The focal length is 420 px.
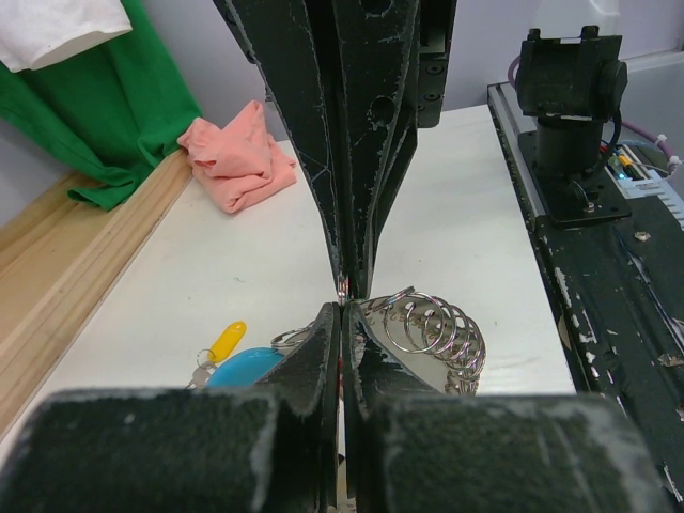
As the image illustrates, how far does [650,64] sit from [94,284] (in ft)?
2.72

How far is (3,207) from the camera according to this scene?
2.063 ft

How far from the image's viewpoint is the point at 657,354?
0.28 meters

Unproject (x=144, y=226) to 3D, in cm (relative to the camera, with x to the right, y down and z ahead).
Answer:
(-28.5, -4.2, 58.0)

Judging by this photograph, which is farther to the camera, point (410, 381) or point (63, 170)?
point (63, 170)

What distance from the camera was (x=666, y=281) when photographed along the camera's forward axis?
0.32m

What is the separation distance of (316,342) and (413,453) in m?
0.07

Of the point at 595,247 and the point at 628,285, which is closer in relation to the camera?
the point at 628,285

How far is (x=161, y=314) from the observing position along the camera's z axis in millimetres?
446

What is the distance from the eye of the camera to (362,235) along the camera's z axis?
152 mm

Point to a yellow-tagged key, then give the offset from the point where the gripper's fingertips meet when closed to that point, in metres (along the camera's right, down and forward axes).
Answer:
(224, 342), offset (-0.112, 0.061, 0.237)

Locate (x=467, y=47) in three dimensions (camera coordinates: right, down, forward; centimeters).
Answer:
(19.3, -33.8, 67.2)

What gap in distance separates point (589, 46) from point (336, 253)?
12.85 inches

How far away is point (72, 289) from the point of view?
45.3 cm

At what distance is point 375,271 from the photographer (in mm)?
418

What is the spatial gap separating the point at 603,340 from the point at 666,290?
0.227 feet

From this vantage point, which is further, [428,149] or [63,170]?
[63,170]

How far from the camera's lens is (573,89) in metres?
0.36

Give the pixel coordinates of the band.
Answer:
[248,367]
